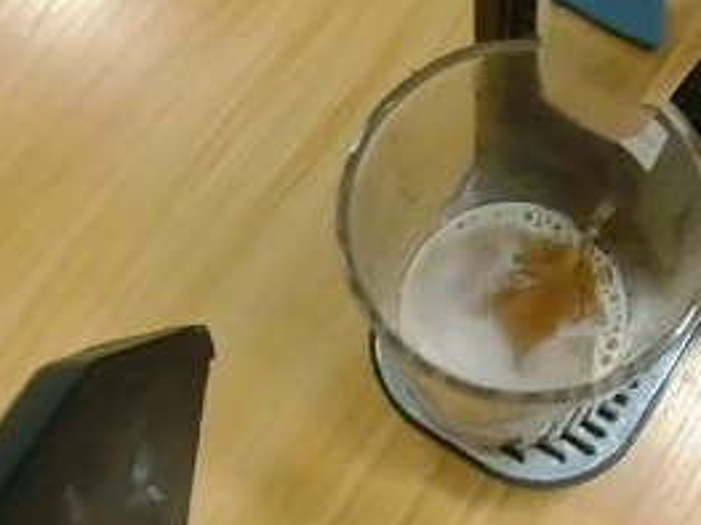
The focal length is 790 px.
The estimated depth of the spot at pixel (30, 222) from the camera is 11 inches.
Relative to the camera, the spot at pixel (182, 65) sits at a depth of 12 inches.
From the viewpoint of this photo, the spot at pixel (177, 83) is 12 inches away.
The direct distance between the spot at pixel (30, 182) and the spot at pixel (459, 97) works out to 7 inches.
The depth of the spot at pixel (539, 443) is 8 inches.
Of the two, the spot at pixel (163, 41) and the spot at pixel (459, 97), the farther is the spot at pixel (163, 41).
The segment joining the spot at pixel (539, 443) and the spot at pixel (163, 41) has a length of 7 inches.
The straight-line distance between the spot at pixel (182, 65) and the spot at pixel (30, 222) is 3 inches.
